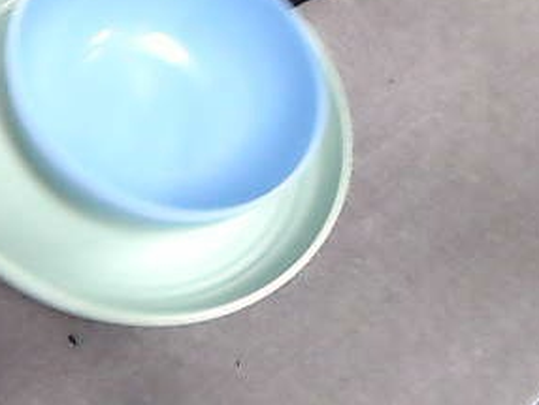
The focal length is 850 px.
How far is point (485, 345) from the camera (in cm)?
42.1
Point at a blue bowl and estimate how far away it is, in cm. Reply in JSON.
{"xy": [166, 81], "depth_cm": 42.8}
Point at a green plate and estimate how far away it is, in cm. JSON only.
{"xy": [87, 262], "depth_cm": 37.1}
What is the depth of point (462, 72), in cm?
52.2
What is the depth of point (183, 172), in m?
0.41
